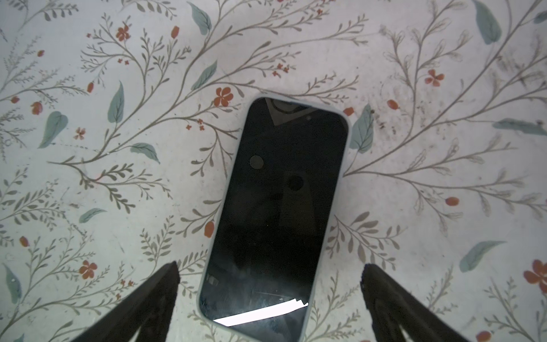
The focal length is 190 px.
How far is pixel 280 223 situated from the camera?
12.6 centimetres

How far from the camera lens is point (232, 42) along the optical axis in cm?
15.3

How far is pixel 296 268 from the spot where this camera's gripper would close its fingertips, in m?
0.04

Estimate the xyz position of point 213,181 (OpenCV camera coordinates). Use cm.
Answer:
(-4.4, 1.1, 14.4)

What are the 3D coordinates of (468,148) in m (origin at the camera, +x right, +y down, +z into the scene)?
(0.132, -0.011, 0.128)

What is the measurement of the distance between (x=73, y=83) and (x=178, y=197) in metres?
0.14

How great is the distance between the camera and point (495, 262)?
12.1cm

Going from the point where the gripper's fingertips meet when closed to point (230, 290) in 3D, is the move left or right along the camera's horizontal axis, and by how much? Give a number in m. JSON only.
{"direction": "left", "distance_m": 0.027}

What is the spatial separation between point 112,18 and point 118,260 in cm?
19.1

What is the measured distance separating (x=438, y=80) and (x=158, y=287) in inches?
7.91

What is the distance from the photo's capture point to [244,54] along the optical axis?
151 mm

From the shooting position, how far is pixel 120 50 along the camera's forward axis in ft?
0.53

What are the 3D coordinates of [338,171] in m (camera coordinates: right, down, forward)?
(0.043, 0.003, 0.124)

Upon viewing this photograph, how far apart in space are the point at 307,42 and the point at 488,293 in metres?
0.20

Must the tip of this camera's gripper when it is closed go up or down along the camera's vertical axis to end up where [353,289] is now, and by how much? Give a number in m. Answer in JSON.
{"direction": "down", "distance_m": 0.027}

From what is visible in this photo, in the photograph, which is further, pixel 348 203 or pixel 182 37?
pixel 182 37

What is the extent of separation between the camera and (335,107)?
14.0 cm

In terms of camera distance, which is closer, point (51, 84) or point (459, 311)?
point (459, 311)

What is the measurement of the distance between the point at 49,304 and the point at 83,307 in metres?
0.03

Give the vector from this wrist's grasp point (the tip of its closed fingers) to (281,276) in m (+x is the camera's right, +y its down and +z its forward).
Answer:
(0.007, 0.016, 0.029)

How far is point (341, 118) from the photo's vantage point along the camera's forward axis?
126mm

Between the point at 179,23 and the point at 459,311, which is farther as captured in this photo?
the point at 179,23

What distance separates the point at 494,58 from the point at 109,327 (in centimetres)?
24.5

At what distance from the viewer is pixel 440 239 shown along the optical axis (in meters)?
0.12

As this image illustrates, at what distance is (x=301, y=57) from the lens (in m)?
0.15
